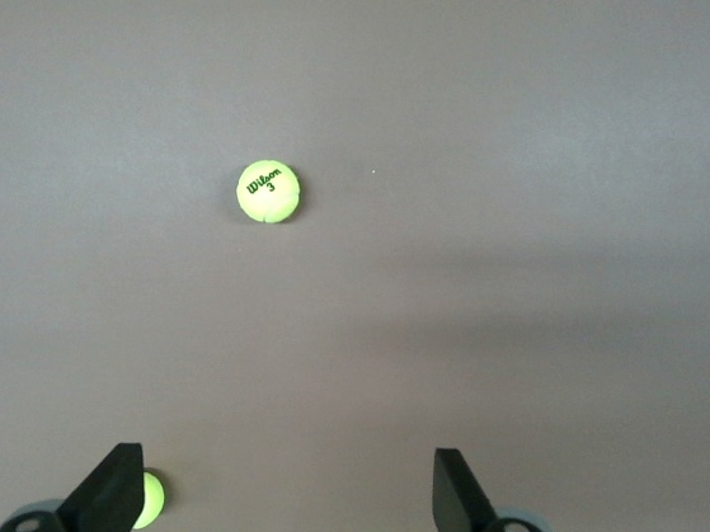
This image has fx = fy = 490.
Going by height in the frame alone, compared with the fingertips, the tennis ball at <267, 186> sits higher.
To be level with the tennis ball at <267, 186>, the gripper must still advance 36.7 centimeters.
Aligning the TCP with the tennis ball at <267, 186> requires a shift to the left.
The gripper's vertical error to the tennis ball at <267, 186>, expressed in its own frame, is 14.0 centimeters up.
